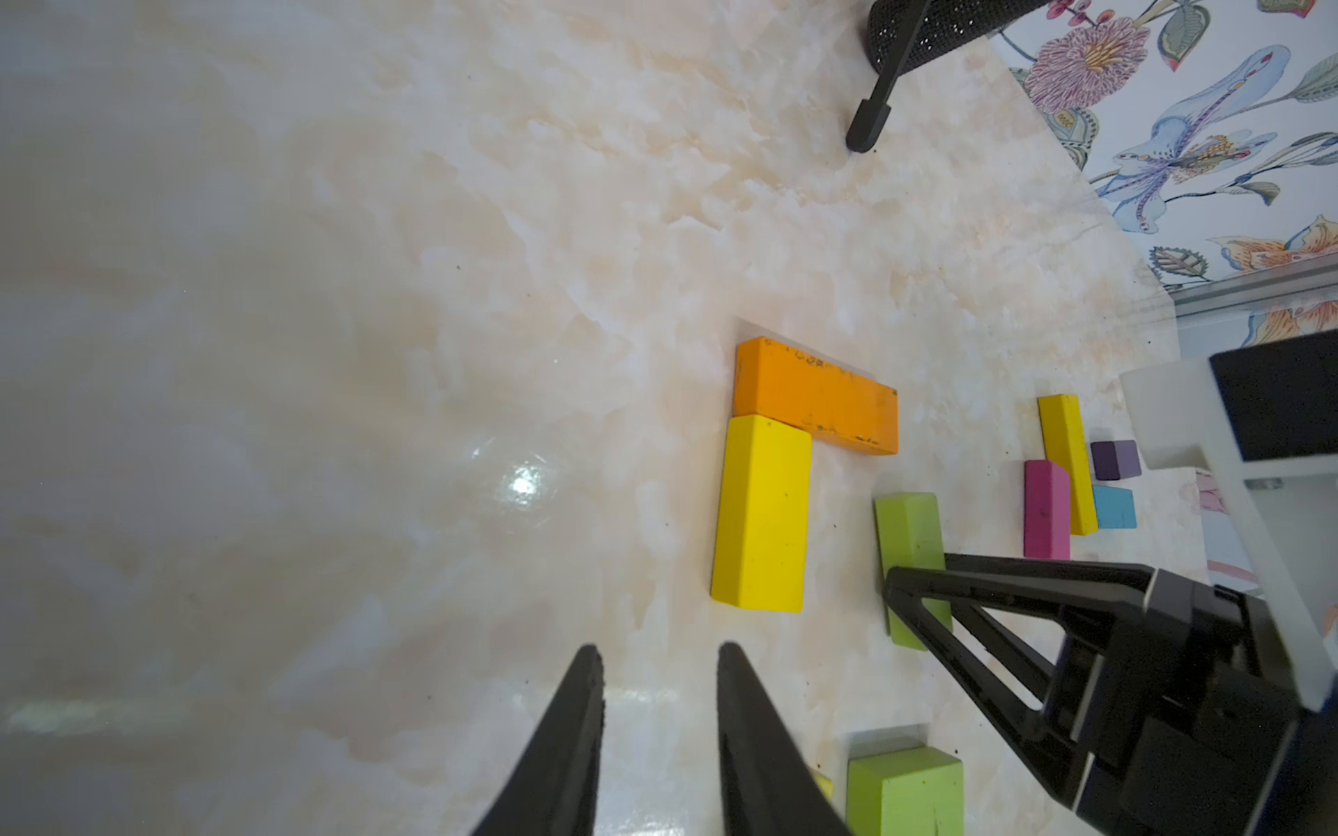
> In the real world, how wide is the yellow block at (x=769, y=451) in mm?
About 32 mm, judging by the image.
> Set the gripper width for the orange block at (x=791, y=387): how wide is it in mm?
29 mm
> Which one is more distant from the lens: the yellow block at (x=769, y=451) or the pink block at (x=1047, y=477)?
That's the pink block.
